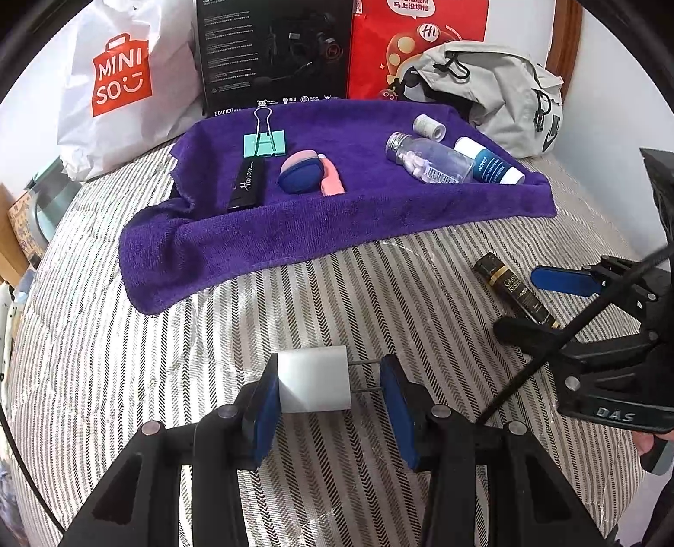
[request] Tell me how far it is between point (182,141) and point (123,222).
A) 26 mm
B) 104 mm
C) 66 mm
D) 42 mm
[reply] B)
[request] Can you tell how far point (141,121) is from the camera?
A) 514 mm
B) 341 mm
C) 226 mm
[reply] C)
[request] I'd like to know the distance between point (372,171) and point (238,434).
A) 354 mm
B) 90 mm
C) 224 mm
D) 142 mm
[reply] C)
